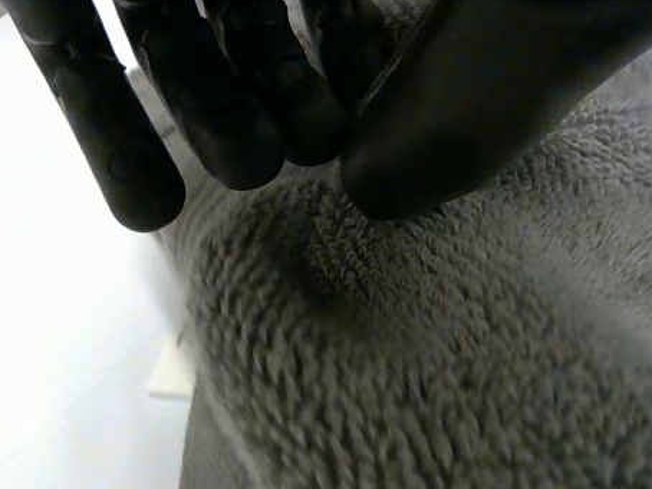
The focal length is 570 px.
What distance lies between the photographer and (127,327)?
0.201 m

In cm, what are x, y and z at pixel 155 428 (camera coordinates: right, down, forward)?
(-5.1, 5.5, 17.1)

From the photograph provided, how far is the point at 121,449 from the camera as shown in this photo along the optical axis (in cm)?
17.1

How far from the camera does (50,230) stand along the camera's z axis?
26.0 centimetres

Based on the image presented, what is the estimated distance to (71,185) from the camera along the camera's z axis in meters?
0.279

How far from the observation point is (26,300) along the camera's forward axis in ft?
0.767

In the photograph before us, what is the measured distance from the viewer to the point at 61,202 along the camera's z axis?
0.272 meters

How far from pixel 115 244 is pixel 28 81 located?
0.244 meters

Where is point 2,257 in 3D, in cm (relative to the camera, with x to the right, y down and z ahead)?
(-15.3, 0.6, 26.2)

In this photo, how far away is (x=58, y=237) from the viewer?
0.254 metres

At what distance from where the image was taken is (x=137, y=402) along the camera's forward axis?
0.179m

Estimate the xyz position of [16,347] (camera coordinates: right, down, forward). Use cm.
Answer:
(-12.1, 4.0, 21.8)

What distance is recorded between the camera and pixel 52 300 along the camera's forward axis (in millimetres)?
227
